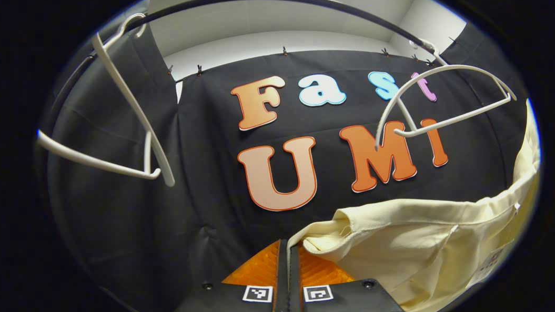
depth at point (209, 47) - 115cm
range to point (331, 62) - 80cm
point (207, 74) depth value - 87cm
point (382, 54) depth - 79cm
